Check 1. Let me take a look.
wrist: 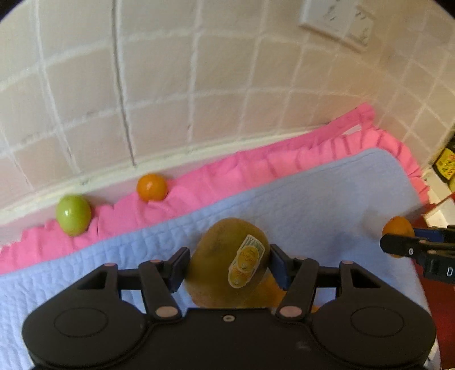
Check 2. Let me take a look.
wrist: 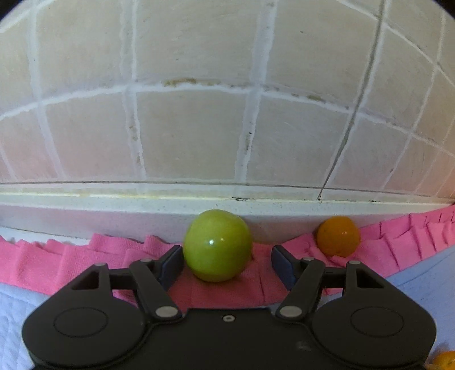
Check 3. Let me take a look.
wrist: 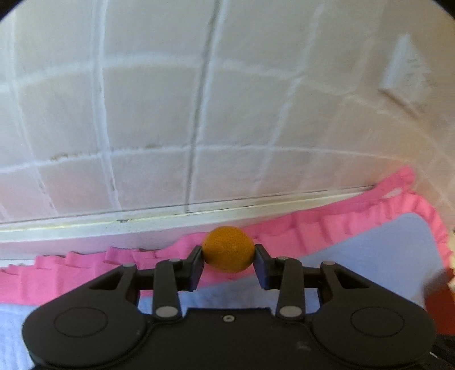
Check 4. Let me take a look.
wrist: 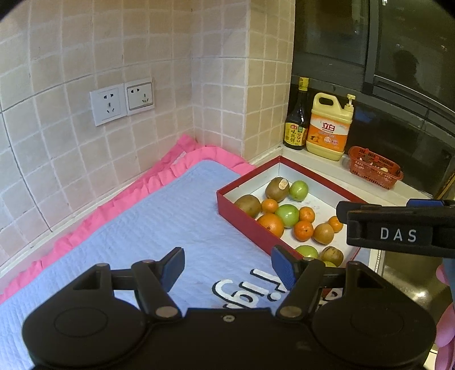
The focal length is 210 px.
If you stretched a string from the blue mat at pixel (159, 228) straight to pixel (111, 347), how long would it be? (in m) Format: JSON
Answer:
{"result_m": 0.424}
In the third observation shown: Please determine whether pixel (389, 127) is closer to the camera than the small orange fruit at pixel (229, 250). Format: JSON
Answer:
{"result": false}
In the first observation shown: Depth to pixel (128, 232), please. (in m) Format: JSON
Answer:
{"result_m": 0.213}
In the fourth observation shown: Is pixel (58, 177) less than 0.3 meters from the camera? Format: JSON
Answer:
{"result": false}
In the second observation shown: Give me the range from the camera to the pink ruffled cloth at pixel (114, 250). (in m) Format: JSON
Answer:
{"result_m": 0.136}
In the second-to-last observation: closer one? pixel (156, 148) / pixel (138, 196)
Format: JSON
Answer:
{"result": "pixel (156, 148)"}
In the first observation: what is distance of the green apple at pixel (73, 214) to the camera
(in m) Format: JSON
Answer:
{"result_m": 0.190}
